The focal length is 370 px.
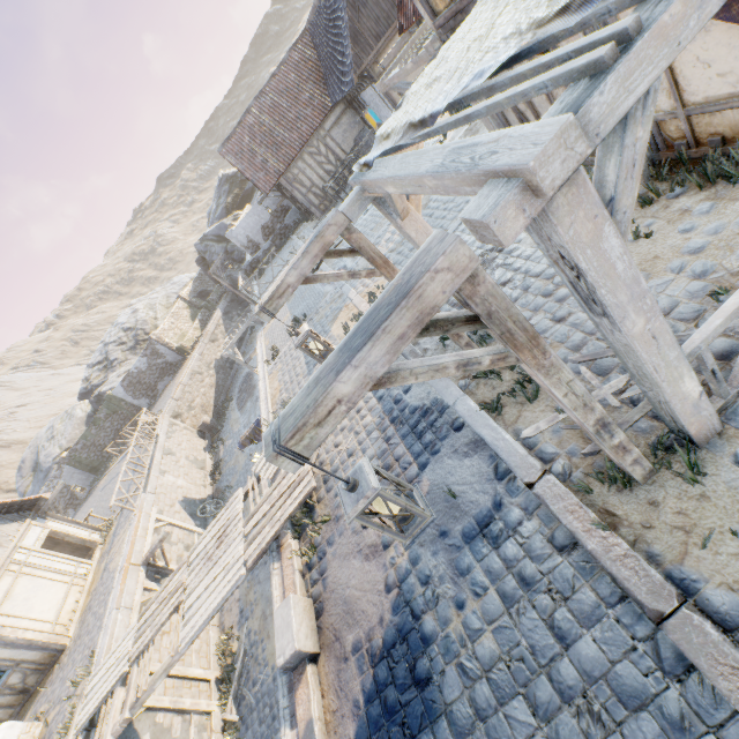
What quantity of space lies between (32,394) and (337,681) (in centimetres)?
9535

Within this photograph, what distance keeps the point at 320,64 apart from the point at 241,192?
75.7 ft

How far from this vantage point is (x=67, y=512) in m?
30.7

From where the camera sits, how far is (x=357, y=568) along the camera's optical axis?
203 inches

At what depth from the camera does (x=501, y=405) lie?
4.75m

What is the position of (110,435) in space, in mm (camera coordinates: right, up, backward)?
(-21825, -5590, -31109)

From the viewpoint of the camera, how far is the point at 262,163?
1944 centimetres

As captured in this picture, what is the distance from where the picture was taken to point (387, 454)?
235 inches

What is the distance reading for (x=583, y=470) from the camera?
369 centimetres

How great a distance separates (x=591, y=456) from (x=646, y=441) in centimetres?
48

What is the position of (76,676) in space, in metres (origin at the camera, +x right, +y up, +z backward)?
(-7.90, -8.27, -9.97)

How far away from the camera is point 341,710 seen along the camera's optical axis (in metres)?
4.20

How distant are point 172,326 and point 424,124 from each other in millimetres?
34284

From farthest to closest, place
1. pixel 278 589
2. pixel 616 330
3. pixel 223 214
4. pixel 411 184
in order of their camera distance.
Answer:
pixel 223 214 > pixel 278 589 > pixel 411 184 > pixel 616 330

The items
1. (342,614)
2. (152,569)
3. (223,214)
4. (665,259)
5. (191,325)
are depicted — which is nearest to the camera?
(665,259)

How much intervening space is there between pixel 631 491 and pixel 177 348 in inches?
1298

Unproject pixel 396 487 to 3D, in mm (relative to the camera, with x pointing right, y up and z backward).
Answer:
(170, -743, -2318)

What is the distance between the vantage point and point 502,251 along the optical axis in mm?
6648

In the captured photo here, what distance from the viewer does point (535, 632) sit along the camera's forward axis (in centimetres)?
326

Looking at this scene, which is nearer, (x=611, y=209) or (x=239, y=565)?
(x=611, y=209)

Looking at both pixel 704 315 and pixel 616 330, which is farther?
pixel 704 315

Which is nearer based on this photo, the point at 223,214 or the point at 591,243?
the point at 591,243

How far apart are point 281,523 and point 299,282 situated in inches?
177
